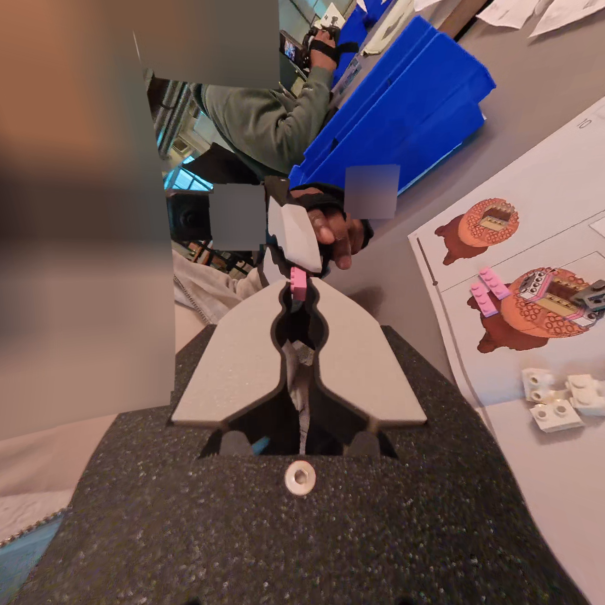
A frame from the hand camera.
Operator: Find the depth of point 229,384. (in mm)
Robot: The camera is 72 millimetres from point 229,384.
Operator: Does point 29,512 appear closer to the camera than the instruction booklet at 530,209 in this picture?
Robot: Yes
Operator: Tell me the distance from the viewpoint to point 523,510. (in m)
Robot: Roughly 0.048 metres.
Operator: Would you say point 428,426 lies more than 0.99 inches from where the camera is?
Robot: Yes
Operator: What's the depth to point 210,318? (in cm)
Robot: About 29.4 centimetres from the camera.
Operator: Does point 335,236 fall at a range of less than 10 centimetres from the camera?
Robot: No
